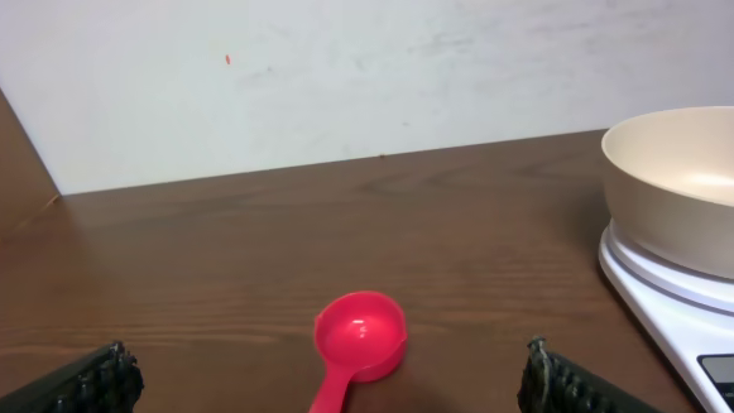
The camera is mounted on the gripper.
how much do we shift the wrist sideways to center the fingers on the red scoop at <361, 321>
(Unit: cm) right: 2.2 centimetres
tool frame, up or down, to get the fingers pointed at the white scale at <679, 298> down
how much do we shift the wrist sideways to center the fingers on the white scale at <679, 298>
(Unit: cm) right: 22.7 centimetres
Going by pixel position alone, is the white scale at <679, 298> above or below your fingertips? above
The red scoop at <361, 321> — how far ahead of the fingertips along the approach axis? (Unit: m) 0.176 metres
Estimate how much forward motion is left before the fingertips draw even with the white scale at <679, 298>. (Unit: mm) 148 millimetres
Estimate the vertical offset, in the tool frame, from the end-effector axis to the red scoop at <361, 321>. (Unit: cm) down: 12.7 centimetres
